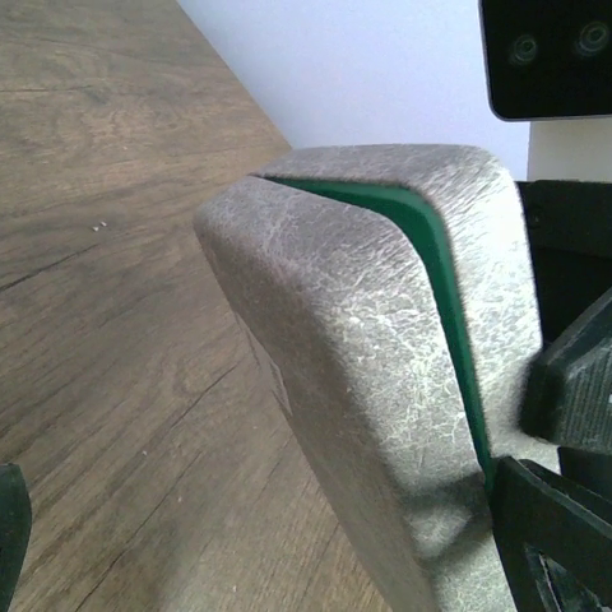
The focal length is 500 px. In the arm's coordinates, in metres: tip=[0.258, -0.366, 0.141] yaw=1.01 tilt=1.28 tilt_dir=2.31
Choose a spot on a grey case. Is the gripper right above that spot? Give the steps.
Grey case: at (324, 283)
Where the gripper would land: (258, 492)
Offset right in the picture ~ -0.022 m, after correcting for the viewing angle (in raw pixels, the point is right of the landing spot)
Offset up in the picture ~ 0.012 m
Picture right, in the arm's axes = (cos(yaw), sin(yaw)) = (cos(1.01), sin(1.01)) = (0.532, 0.847)
Picture up, in the arm's axes = (-sin(yaw), cos(yaw)) = (-0.847, 0.532)
Move = offset right * picture right + offset up * picture up = -0.022 * (0.532, 0.847) + 0.012 * (-0.847, 0.532) = (-0.022, -0.012) m
Target = tip + move = (0.258, -0.366) + (-0.022, -0.012) = (0.236, -0.378) m
Length of the move = sqrt((-0.022)**2 + (-0.012)**2) = 0.025 m
Lined up (within 0.02 m)? 0.025 >= 0.02, so no
